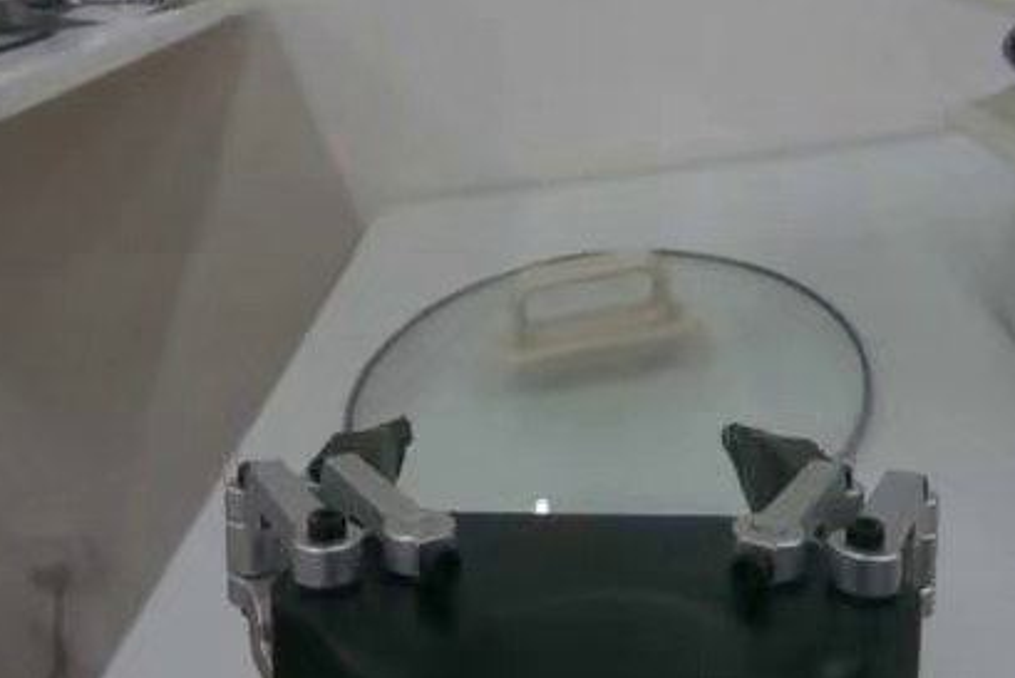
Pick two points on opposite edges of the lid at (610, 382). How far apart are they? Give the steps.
True span ≈ 28.1 cm
Endpoints: (358, 382), (869, 382)
Apparent span = 869 - 358 = 511 px
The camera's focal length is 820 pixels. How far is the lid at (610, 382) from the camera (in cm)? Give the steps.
Distance = focal length × true span / apparent span = 820 × 28.1 / 511 = 45.1 cm
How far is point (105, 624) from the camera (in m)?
1.007
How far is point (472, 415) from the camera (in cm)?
43.4
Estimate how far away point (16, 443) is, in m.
0.890
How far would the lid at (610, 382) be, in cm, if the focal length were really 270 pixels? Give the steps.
Distance = focal length × true span / apparent span = 270 × 28.1 / 511 = 14.8 cm
